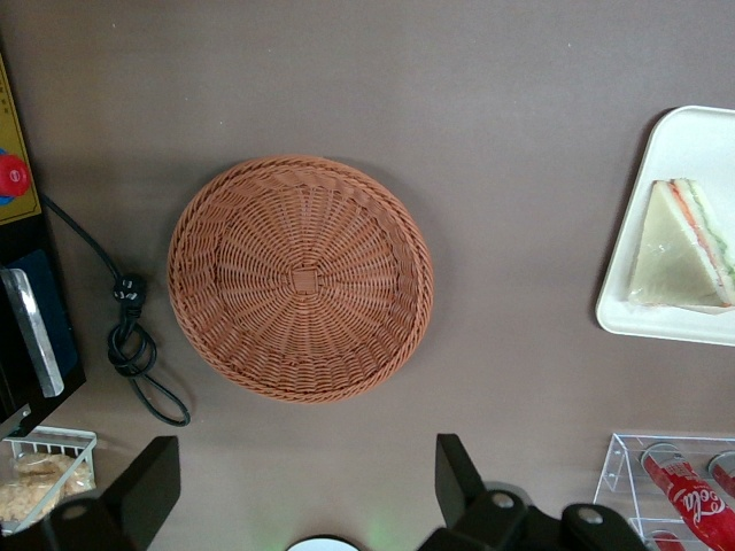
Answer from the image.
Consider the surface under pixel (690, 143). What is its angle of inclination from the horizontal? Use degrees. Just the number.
1
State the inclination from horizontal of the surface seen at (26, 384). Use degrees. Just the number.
87
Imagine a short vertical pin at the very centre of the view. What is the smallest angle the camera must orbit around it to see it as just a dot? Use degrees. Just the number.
20
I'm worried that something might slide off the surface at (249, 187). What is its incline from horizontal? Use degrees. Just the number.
52
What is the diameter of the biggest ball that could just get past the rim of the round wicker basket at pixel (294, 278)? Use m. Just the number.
0.272
